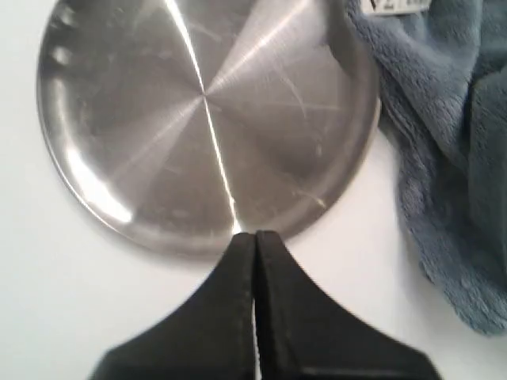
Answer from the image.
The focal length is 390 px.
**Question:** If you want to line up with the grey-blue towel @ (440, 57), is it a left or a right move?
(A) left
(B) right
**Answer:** B

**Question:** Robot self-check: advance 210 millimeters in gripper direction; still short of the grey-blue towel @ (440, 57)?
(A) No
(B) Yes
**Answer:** A

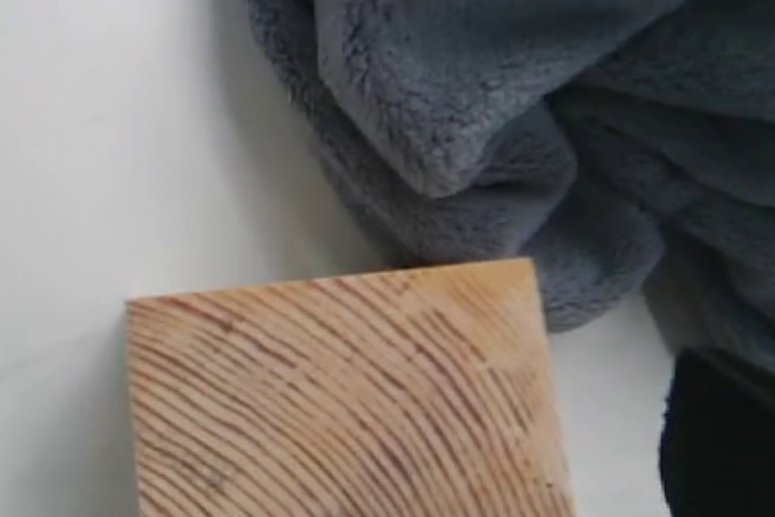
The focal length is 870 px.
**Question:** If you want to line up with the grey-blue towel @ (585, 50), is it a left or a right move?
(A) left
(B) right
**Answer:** B

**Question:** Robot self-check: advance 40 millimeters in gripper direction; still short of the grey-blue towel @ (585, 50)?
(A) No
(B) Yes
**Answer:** B

